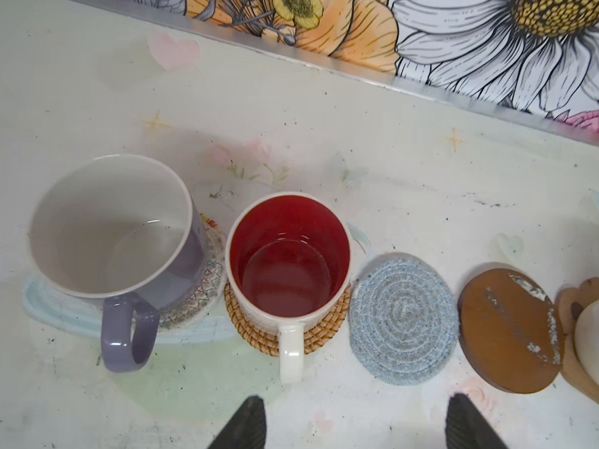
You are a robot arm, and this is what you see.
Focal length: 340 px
Is the spot at pixel (496, 276) more distant from the camera than 20cm?
=> yes
how far the spot at pixel (211, 261) from the spot at pixel (438, 247)
[centimeters] Leave out the unit.
=> 21.9
Determine whether the spot at pixel (211, 261) or the spot at pixel (114, 296) is closer to the camera.
=> spot at pixel (114, 296)
depth of the spot at pixel (70, 122)
[centimeters] Leave out the unit.
=> 35.8
I need to know: is the spot at pixel (438, 247) over 50cm from the camera?
=> no
how far apart the spot at pixel (76, 239) and the spot at pixel (496, 276)
[centimeters] Leave out the unit.
=> 35.0
What's the range from the camera to the spot at pixel (76, 239) (centimeters)? Leave out the unit.
=> 25.5
From the camera, how far is the spot at pixel (183, 267) (centimeters)? Leave out the unit.
=> 23.5
